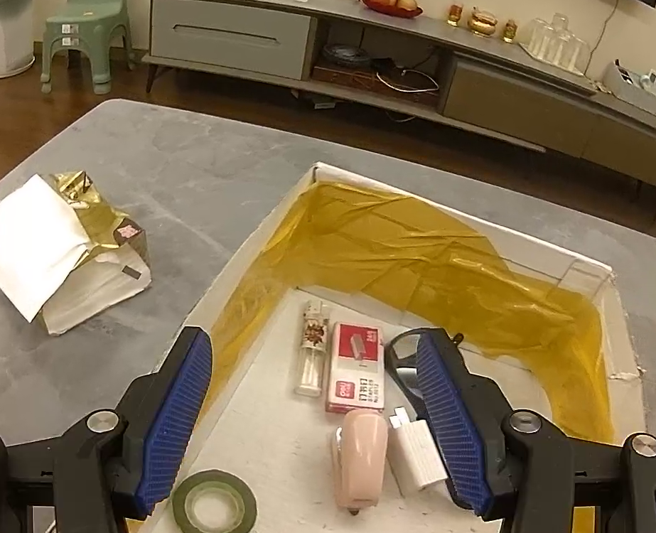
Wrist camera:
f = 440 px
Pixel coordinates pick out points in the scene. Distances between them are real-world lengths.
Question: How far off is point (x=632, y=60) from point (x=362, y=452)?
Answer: Roughly 204.4 cm

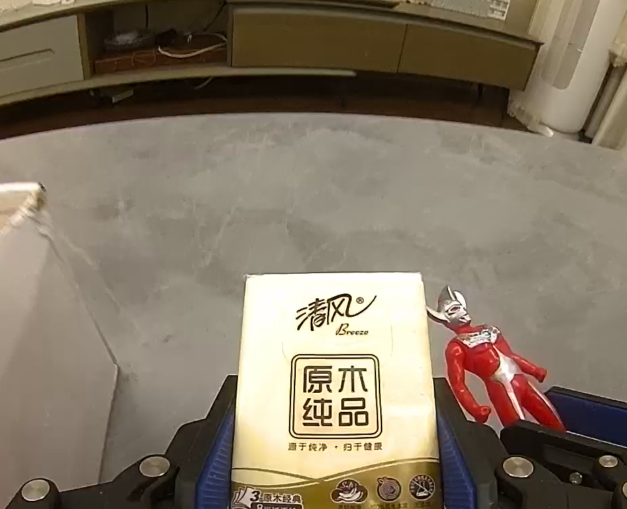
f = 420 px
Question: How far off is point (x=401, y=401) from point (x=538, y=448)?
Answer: Roughly 7.6 cm

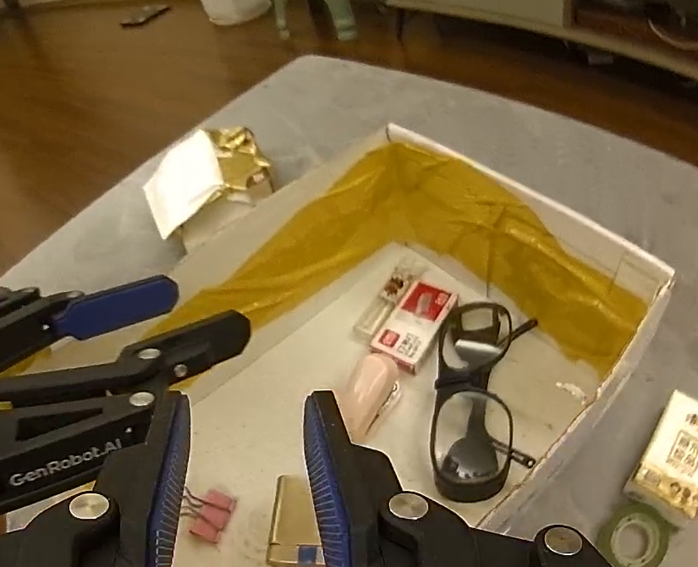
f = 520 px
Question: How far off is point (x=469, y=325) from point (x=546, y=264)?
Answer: Roughly 7.7 cm

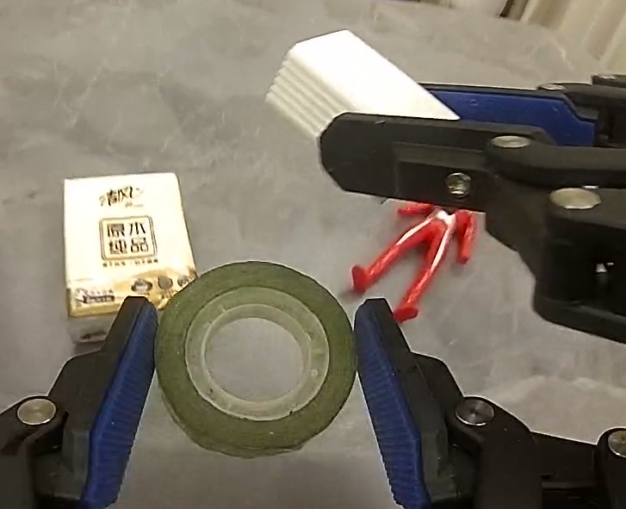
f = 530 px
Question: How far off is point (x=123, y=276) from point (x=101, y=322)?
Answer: Roughly 2.1 cm

